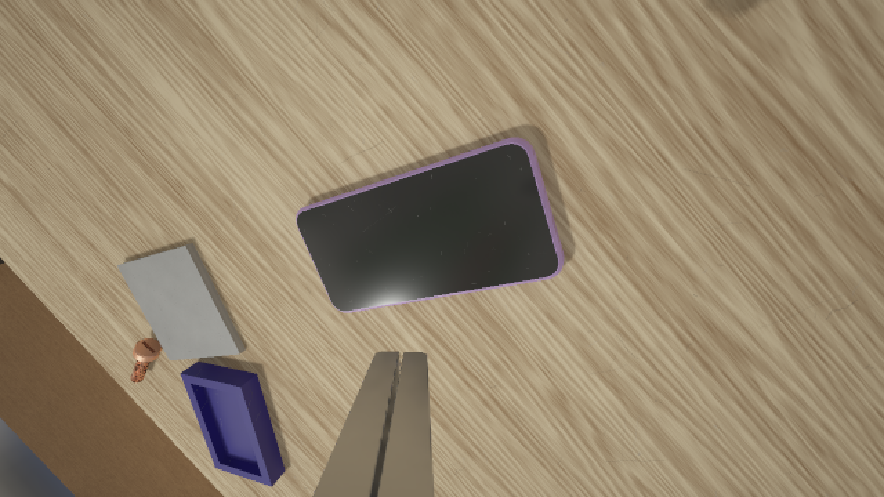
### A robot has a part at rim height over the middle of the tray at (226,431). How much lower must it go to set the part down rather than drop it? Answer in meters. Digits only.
0.008

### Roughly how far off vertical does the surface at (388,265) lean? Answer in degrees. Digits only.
90

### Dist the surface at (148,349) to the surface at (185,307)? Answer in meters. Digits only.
0.071

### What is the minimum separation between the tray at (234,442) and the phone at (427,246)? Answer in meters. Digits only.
0.116

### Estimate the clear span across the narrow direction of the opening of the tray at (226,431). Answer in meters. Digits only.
0.048

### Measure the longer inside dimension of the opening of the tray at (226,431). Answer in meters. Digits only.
0.084

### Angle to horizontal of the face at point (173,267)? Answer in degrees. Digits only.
0

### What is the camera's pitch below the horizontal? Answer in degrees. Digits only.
60

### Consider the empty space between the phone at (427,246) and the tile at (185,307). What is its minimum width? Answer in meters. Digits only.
0.102

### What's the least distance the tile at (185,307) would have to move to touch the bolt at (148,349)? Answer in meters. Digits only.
0.006

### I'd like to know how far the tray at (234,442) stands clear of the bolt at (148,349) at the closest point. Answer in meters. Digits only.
0.034

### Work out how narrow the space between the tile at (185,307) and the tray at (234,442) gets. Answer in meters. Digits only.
0.006

